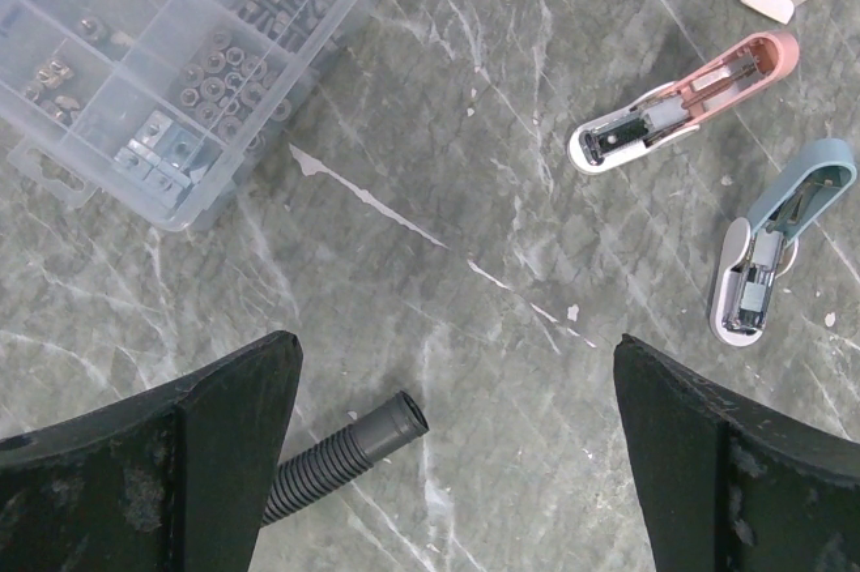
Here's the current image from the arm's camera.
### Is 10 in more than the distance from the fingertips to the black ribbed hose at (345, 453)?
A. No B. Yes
B

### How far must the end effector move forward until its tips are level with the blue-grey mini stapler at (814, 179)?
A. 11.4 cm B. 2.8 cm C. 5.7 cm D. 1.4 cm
A

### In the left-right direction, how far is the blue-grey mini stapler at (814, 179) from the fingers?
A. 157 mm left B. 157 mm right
B

